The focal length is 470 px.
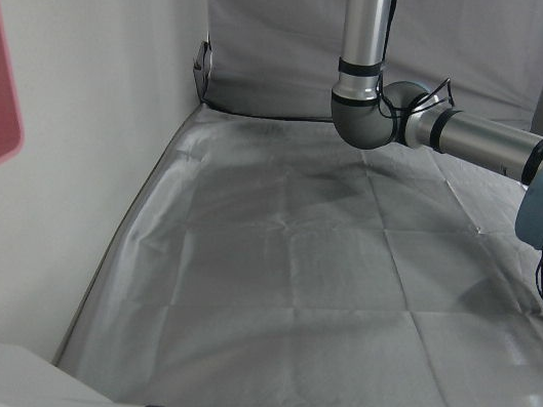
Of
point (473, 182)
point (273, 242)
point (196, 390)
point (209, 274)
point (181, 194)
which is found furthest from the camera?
point (473, 182)

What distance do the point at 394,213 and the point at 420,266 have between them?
0.511ft

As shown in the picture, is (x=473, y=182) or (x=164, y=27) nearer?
(x=164, y=27)

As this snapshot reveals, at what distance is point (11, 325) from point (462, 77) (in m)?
1.226

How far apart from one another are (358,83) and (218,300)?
0.467 metres

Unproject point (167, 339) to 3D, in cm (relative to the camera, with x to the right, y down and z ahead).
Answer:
(-14.1, 18.6, 64.2)

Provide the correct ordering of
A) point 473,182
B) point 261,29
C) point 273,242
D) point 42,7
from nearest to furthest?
point 42,7, point 273,242, point 473,182, point 261,29

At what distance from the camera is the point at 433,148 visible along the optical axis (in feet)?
3.107

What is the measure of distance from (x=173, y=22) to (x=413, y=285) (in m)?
0.710

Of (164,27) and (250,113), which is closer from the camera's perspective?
(164,27)

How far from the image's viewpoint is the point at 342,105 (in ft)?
2.946

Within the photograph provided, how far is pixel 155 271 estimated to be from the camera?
74.4 cm

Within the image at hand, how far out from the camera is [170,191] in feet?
3.013

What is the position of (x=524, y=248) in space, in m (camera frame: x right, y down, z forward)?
(0.456, 0.082, 0.857)

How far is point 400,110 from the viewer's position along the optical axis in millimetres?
938

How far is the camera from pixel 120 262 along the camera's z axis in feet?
2.416

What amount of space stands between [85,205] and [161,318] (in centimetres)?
19.1

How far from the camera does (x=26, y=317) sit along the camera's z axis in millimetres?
527

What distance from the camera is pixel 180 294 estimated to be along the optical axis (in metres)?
0.713

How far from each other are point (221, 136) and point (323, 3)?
0.459 m

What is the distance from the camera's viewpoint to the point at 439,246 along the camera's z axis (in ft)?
2.790

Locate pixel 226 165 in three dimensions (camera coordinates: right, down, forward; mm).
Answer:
(-100, -84, 1050)

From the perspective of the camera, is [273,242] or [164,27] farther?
[164,27]
